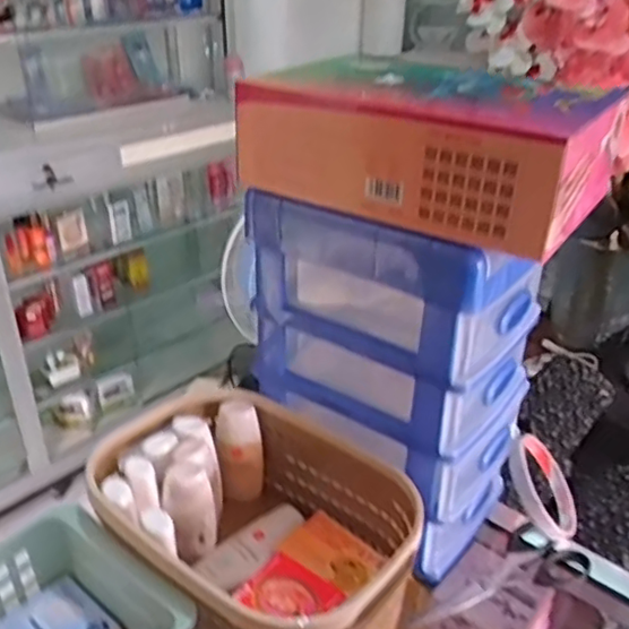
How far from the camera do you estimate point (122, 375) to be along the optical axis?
6.640 ft

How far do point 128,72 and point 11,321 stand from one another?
883mm

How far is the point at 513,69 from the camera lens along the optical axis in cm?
109.3

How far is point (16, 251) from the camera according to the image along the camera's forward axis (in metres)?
1.710

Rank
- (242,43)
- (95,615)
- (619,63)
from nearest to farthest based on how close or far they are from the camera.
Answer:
(95,615) < (619,63) < (242,43)

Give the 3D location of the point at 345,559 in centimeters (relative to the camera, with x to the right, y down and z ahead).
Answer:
(2.2, 17.7, 49.1)

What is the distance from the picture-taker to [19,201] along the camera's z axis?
1599 mm

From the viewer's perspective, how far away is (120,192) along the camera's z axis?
184.1cm

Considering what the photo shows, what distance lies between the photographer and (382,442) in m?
0.479

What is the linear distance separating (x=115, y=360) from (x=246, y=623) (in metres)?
1.761

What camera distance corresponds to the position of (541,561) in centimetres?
52.9

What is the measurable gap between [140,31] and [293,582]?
2084 millimetres

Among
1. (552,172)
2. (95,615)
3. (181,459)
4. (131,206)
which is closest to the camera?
(552,172)

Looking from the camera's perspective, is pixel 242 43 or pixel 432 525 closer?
pixel 432 525

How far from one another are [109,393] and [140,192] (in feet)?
1.929

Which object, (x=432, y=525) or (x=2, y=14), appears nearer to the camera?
(x=432, y=525)

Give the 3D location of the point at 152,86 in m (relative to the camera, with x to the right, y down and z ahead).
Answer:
(-0.501, -0.703, 2.118)

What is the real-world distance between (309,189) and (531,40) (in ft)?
2.462

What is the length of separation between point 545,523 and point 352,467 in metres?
0.156

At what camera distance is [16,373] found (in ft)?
5.683

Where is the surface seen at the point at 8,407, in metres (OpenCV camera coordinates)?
(-0.784, 0.239, 1.741)

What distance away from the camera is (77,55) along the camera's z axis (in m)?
1.925
